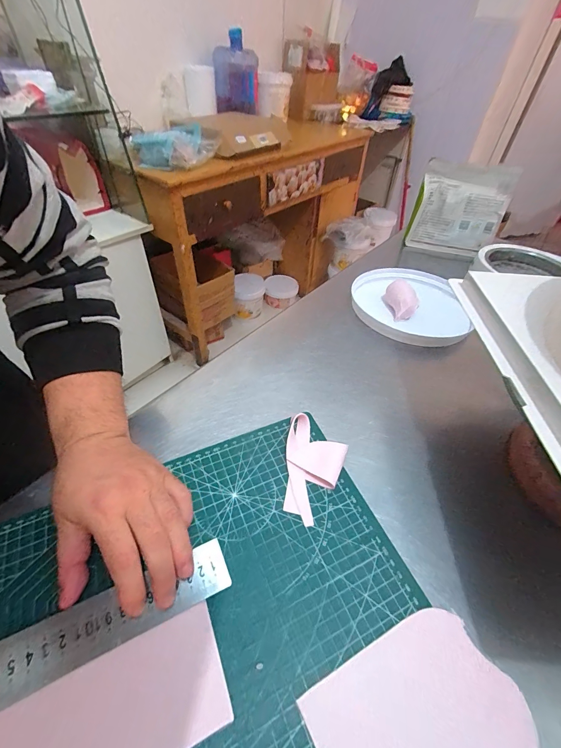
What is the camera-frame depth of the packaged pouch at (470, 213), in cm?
69.5
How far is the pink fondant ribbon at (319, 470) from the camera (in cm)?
32.8
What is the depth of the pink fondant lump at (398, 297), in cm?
53.6
